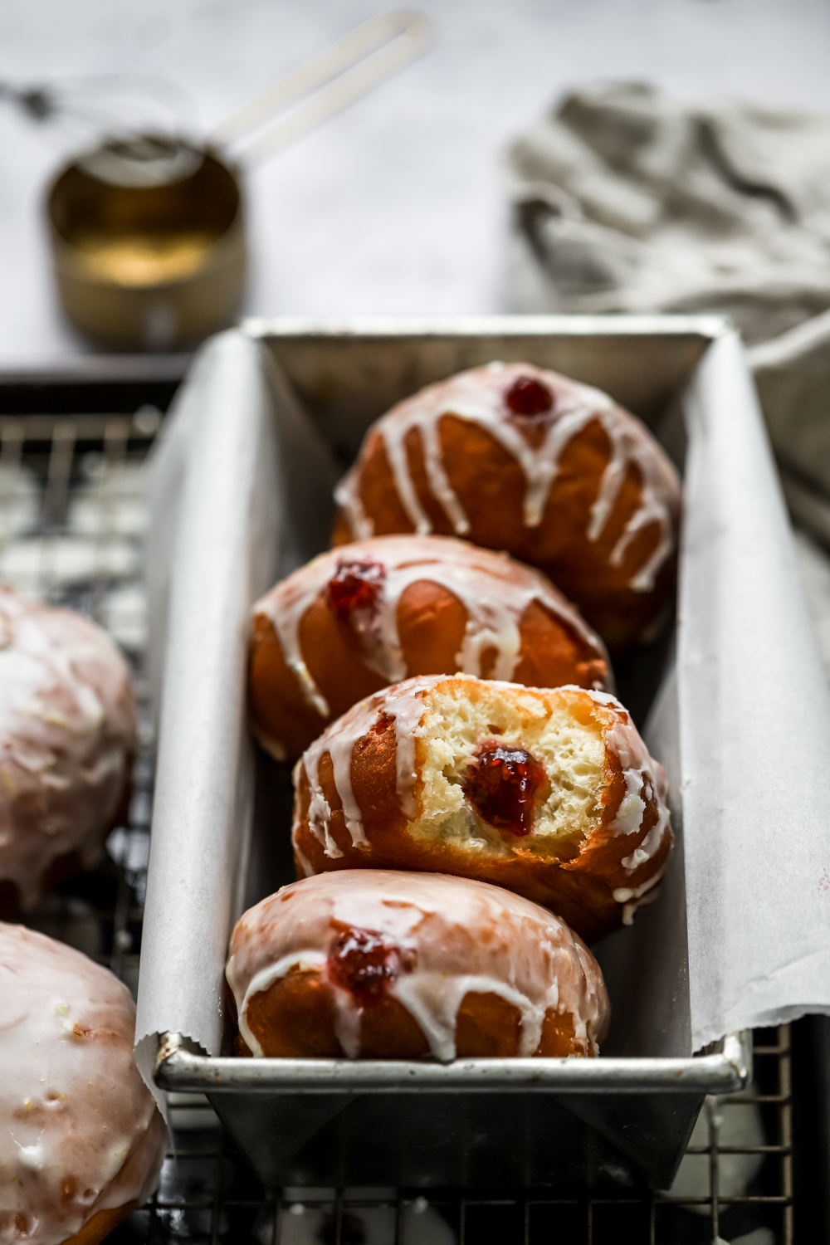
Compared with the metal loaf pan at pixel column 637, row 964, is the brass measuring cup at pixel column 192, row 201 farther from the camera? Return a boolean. True
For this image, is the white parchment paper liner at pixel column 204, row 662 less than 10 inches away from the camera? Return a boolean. False
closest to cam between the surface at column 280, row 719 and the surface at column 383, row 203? The surface at column 280, row 719
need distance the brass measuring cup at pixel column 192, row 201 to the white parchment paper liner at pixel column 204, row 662 9.8 inches
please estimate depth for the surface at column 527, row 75 29.5 inches
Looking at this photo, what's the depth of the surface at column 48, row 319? 26.3 inches
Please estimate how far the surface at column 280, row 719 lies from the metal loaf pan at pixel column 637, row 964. 3.8 inches
